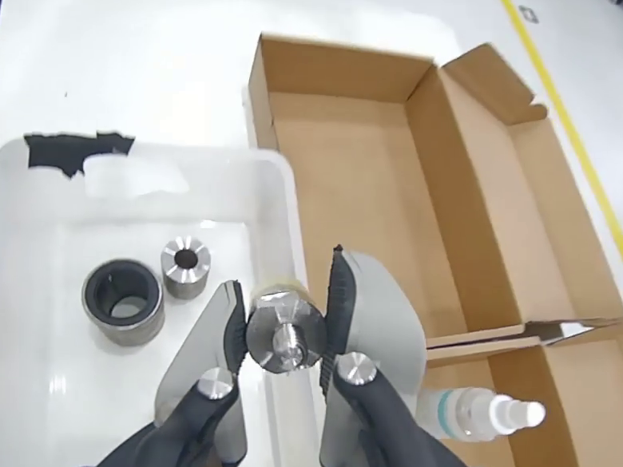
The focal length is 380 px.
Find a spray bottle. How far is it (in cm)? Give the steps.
Position in the image: (481, 413)
Endpoints: (480, 388), (480, 442)
Size in the image = 442 - 388 = 54 px
Real size ≈ 3.9 cm
Depth = focal length * real size / size in the image = 380 * 3.9 / 54 = 27.4 cm
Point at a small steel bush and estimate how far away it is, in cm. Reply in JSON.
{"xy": [184, 267], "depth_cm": 31.2}
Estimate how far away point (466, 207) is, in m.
0.406
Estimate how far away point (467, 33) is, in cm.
167.6
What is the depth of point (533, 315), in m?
0.371
